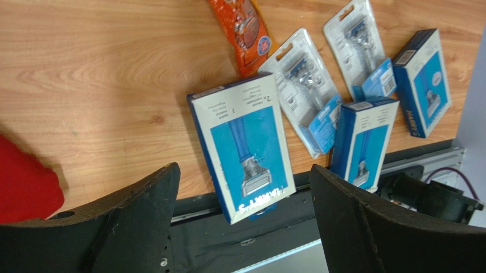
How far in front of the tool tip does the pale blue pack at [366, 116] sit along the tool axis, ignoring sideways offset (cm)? 19.6 cm
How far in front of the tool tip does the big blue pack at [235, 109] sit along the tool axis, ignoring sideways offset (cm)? 14.5 cm
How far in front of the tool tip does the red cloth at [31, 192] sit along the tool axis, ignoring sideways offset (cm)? 3.2 cm
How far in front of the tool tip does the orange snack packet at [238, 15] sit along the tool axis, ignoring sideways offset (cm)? 21.1 cm
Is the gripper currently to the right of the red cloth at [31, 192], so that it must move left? Yep
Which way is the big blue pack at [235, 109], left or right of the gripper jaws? Left
